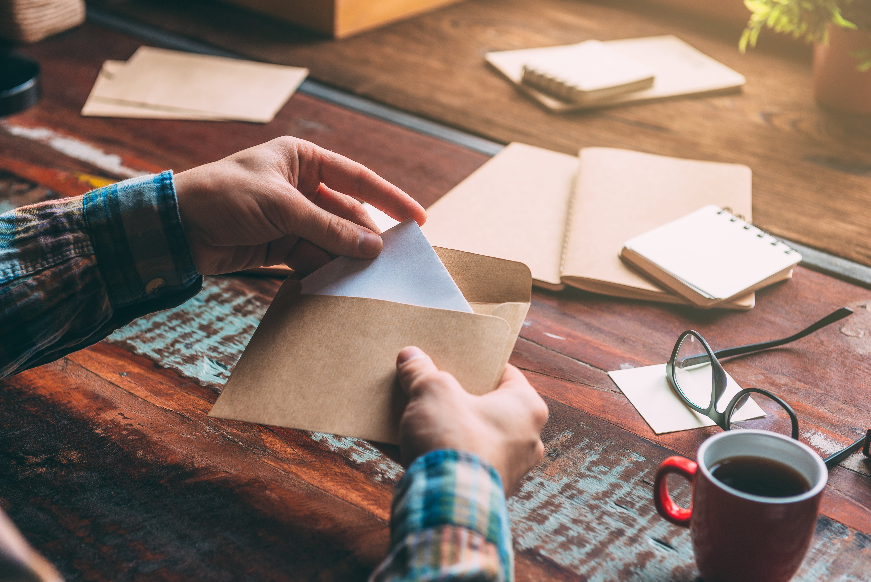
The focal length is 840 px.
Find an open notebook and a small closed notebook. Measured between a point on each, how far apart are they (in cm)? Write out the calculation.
Open notebook: at (582, 214), depth ≈ 65.1 cm
Small closed notebook: at (711, 256), depth ≈ 59.5 cm
Difference across the image ≈ 8.9 cm
Depth difference = 65.1 - 59.5 = 5.6 cm
Total distance = sqrt(difference across the image^2 + depth difference^2) = sqrt(8.9^2 + 5.6^2) = 10.5 cm
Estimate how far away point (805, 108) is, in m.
0.866
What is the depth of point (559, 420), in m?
0.505
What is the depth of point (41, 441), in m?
0.476
